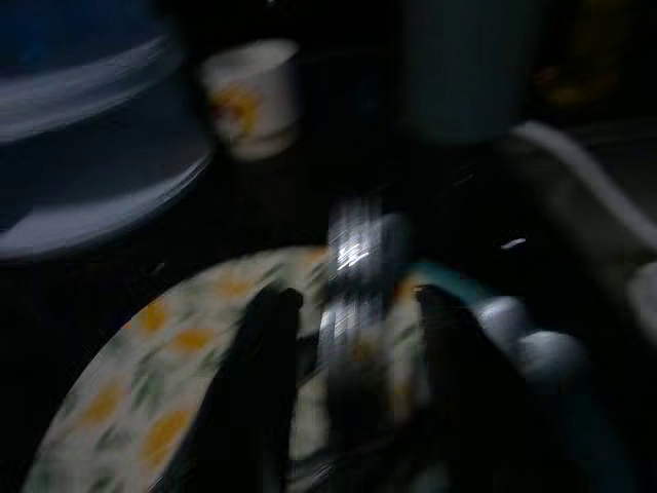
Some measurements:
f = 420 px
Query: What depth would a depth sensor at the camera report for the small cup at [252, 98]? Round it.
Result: about 37 centimetres
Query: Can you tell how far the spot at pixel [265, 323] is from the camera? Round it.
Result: about 9 centimetres
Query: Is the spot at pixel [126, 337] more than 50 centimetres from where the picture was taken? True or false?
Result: false
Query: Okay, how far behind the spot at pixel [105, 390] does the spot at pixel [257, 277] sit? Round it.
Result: about 4 centimetres
